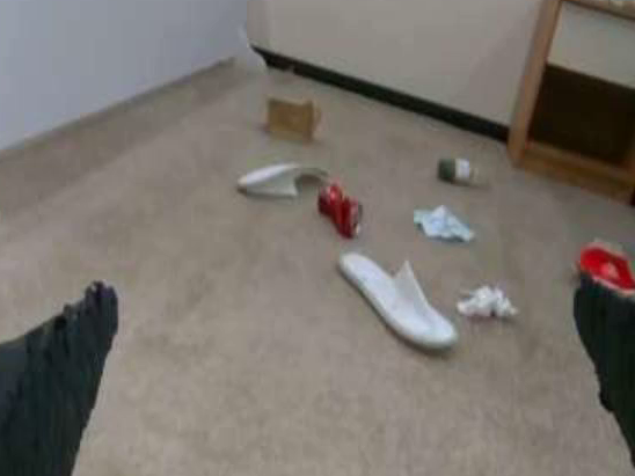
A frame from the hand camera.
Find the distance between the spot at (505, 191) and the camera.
About 175.7 cm
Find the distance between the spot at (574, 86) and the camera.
About 216.1 cm
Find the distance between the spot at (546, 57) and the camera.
About 193.5 cm
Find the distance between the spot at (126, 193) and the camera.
About 112.4 cm
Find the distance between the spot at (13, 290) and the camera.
About 77.6 cm
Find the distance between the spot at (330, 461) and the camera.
About 65.4 cm
